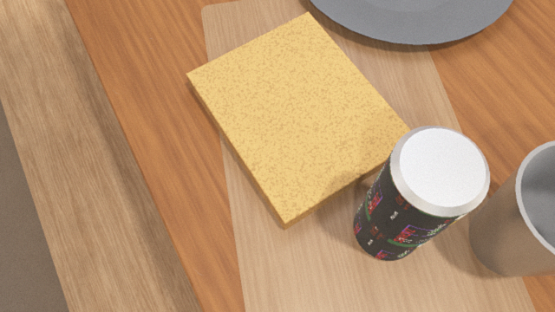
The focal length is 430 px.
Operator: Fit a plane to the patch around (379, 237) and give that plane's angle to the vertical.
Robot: 0 deg
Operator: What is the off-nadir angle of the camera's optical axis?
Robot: 24 deg
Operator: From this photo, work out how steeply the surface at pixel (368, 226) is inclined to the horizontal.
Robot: 90 deg
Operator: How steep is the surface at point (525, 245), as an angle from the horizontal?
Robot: 83 deg
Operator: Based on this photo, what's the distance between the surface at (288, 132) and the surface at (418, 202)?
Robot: 16.0 centimeters
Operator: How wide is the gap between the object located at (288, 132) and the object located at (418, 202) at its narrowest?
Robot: 1.6 centimeters
